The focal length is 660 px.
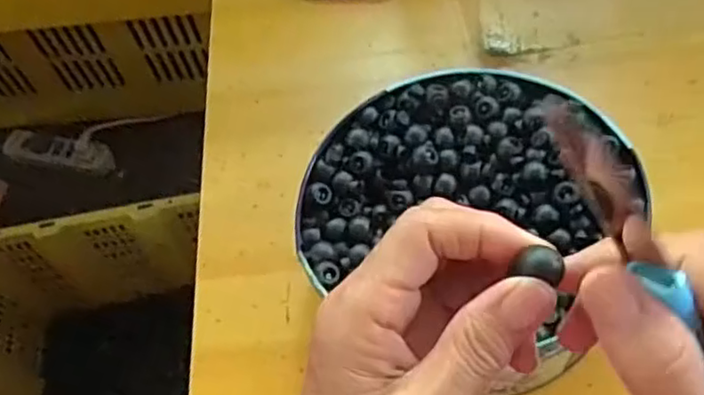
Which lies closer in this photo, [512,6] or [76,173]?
[512,6]

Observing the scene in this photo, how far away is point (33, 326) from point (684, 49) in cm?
84.2

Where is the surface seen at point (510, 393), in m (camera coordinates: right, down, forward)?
(0.091, 0.112, 0.369)

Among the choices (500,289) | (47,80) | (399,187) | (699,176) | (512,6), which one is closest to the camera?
(500,289)

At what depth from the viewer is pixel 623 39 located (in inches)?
19.84

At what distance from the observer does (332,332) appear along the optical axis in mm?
218

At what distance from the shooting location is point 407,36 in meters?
0.534

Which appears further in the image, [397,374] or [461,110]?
[461,110]

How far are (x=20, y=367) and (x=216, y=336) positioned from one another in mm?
560

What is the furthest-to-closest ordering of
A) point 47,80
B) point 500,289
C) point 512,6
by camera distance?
point 47,80 → point 512,6 → point 500,289

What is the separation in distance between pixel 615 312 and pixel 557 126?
8.14 inches

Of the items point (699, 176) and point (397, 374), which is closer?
point (397, 374)

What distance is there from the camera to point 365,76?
51.8 cm

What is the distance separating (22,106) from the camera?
3.775 ft

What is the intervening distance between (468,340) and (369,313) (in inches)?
1.33

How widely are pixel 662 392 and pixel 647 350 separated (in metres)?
0.013

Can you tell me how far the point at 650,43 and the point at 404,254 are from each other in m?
0.375

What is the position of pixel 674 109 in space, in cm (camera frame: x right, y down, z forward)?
(23.3, -6.3, 46.9)

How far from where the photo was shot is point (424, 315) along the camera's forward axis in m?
0.244

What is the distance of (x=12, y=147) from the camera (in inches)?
44.49

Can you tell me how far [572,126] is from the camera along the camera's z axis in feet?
1.256

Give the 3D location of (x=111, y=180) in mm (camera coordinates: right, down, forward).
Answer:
(-408, -27, 1138)

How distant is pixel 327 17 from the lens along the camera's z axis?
0.547 meters
